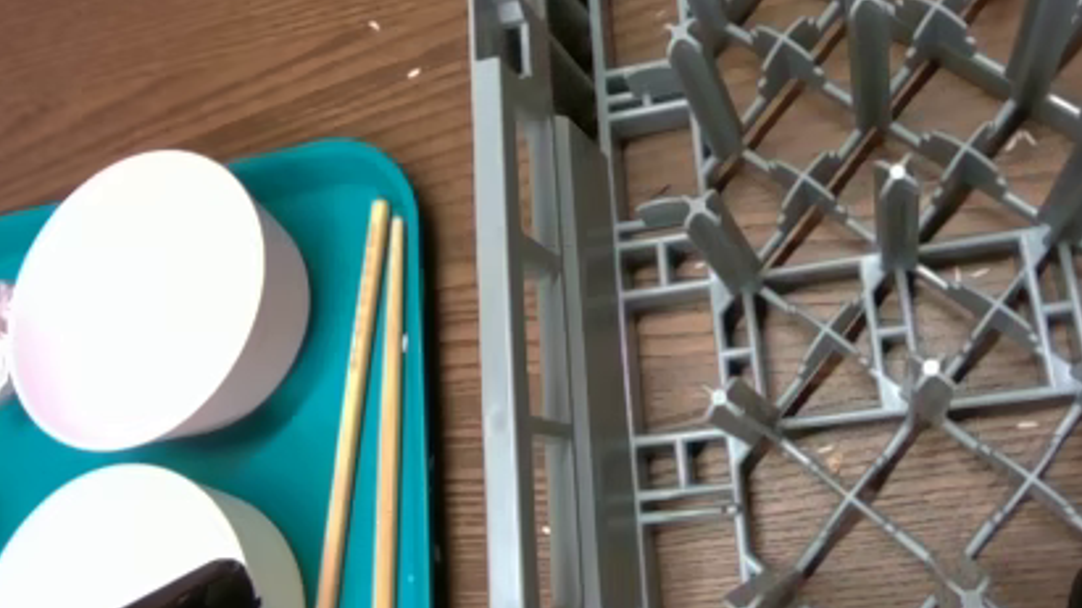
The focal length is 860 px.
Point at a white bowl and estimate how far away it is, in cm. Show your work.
Pixel: (159, 301)
Edges: (10, 329), (301, 264)
Apparent span = √((301 − 10)² + (329 − 264)²) = 298 px
Actual span ≈ 11.8 cm
Depth = focal length × actual span ÷ apparent span = 860 × 11.8 ÷ 298 = 34.1 cm
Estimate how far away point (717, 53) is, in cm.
34.0
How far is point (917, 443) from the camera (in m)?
0.283
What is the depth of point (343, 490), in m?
0.330
